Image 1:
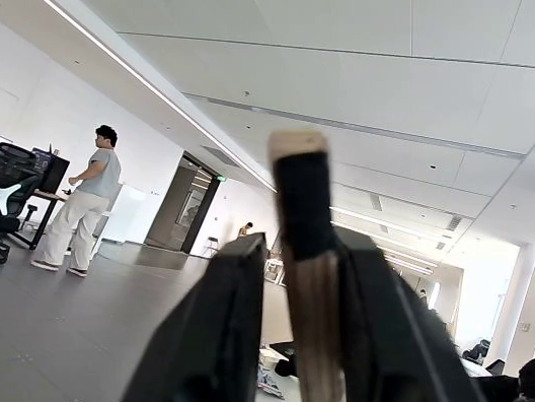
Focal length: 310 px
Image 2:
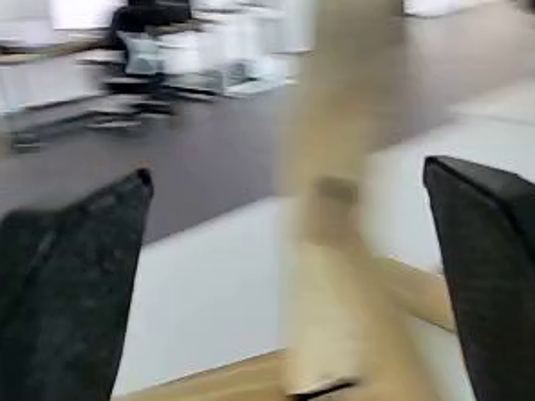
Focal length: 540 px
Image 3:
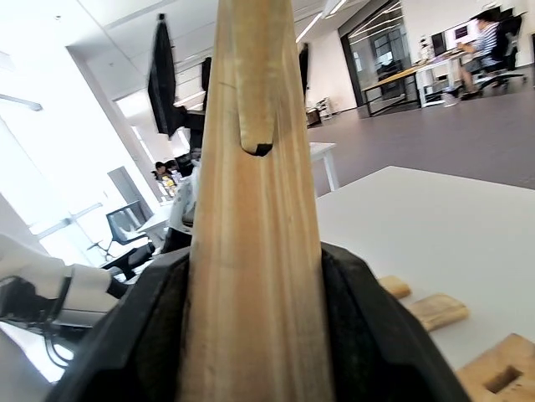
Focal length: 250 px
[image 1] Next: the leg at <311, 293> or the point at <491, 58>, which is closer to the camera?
The leg at <311, 293>.
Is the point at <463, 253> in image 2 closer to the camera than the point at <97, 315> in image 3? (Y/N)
Y.
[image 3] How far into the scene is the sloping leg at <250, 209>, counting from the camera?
~8.1 cm.
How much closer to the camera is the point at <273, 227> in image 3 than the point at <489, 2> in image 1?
146.2 cm.
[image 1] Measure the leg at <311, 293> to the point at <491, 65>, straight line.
~234.6 cm.
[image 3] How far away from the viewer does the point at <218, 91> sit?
~9.2 cm.
